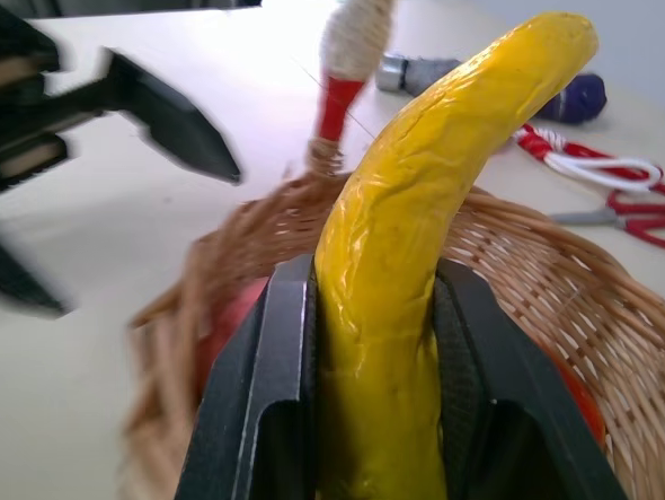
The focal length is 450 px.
depth offset the spot at pixel (528,281) relative to the spot at pixel (389,152): 147 millimeters
depth offset the spot at pixel (590,168) relative to the spot at pixel (441,207): 333 millimeters
depth offset the spot at pixel (353,78) relative to the spot at pixel (484,71): 63 millimeters
distance from camera to the spot at pixel (531,347): 66 millimeters
distance between the spot at pixel (441,207) and the spot at pixel (590,168): 403 millimeters
the spot at pixel (528,281) to the spot at pixel (353,78) straight line: 144 millimeters
spatial distance the spot at pixel (389,152) to the spot at pixel (531,347): 42 millimeters
